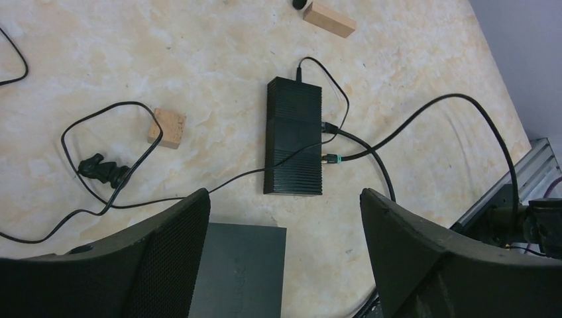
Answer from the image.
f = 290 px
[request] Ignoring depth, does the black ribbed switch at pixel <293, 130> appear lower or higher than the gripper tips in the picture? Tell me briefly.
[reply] The black ribbed switch at pixel <293, 130> is higher in the picture.
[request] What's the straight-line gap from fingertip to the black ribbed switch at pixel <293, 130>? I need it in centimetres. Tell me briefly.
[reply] approx 20.0 centimetres
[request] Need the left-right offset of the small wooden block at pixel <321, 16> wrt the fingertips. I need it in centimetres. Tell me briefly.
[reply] Looks like 4.9 centimetres to the right.
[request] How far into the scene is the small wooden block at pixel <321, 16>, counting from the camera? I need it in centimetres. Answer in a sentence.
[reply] I'd say 39.8 centimetres.
